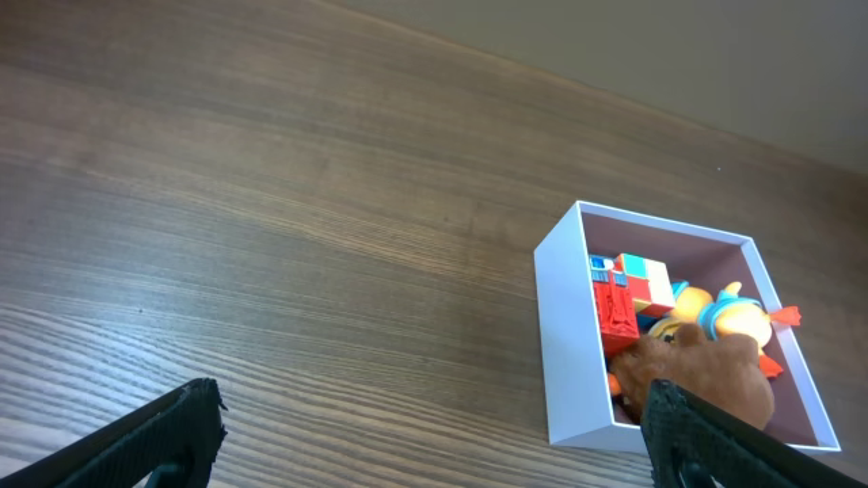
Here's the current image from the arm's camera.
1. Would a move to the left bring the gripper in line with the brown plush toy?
No
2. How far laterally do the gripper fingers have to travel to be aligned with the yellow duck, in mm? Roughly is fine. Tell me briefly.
Maybe 258 mm to the right.
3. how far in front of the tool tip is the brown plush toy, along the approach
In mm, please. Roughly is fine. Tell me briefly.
It's 194 mm.
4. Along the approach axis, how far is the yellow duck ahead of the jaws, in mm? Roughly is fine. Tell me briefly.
That'd be 244 mm.
